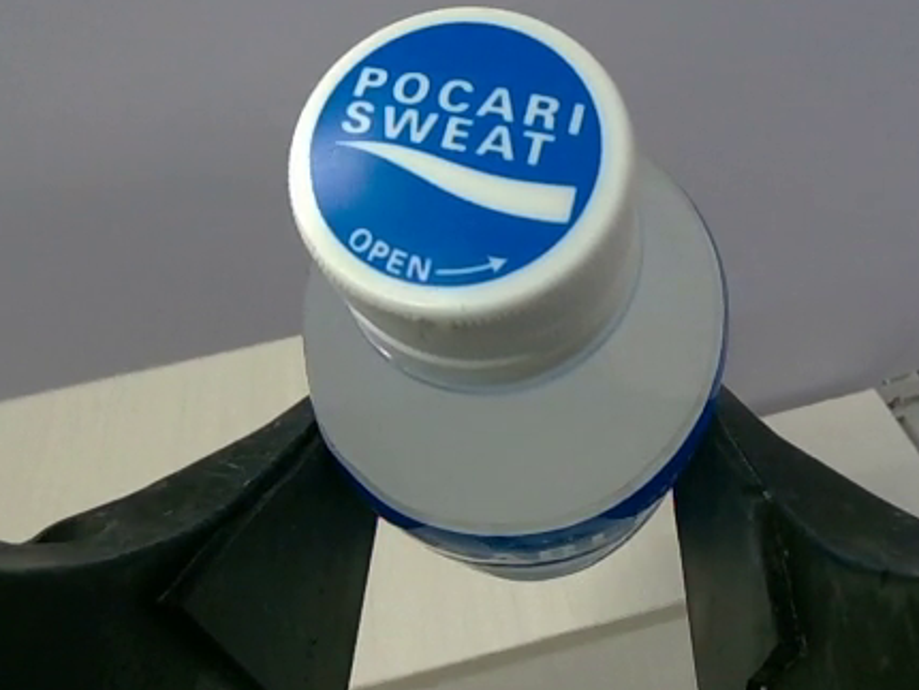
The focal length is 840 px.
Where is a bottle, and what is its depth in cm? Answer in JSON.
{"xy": [513, 308], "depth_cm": 7.3}
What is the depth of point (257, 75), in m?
0.487
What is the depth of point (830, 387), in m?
0.827
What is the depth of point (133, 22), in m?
0.452
